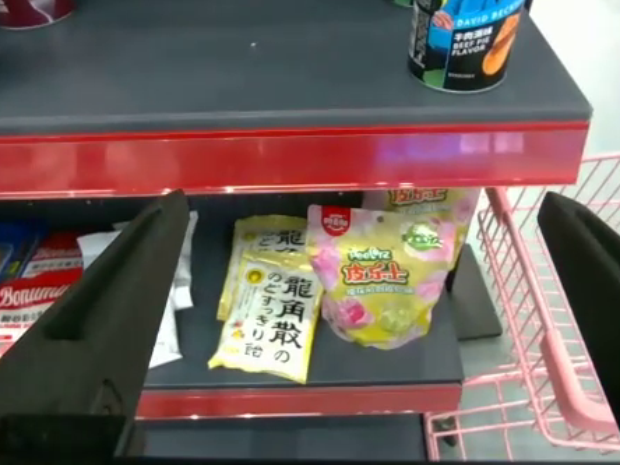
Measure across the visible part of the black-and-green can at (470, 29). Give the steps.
Physical span ≈ 6.0 cm
Opposite edges: (412, 24), (514, 33)
Span in pixels = √((514 − 412)² + (33 − 24)²) = 102 px
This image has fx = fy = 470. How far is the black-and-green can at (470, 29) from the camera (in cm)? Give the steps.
Depth = focal length × physical span / span in pixels = 470 × 6.0 / 102 = 27.6 cm
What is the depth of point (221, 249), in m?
0.742
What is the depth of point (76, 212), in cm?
76.4
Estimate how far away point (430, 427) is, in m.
0.916
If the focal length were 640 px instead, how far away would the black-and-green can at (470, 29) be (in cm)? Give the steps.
Depth = focal length × physical span / span in pixels = 640 × 6.0 / 102 = 37.6 cm
